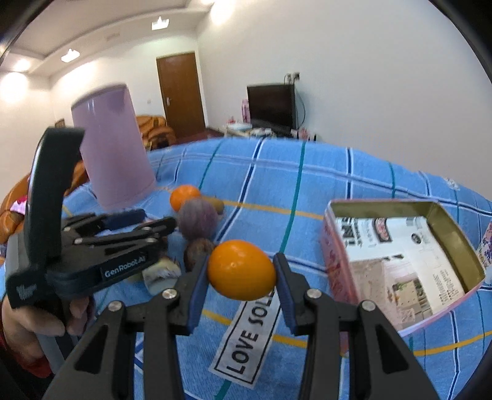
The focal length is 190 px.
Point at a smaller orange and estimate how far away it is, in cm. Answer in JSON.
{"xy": [185, 192], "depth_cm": 26.2}
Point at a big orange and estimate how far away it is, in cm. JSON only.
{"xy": [240, 271], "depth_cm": 9.5}
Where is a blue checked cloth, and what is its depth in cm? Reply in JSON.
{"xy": [275, 188], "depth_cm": 27.2}
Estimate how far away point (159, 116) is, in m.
3.344
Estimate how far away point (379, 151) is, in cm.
97.2
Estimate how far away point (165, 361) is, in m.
0.041
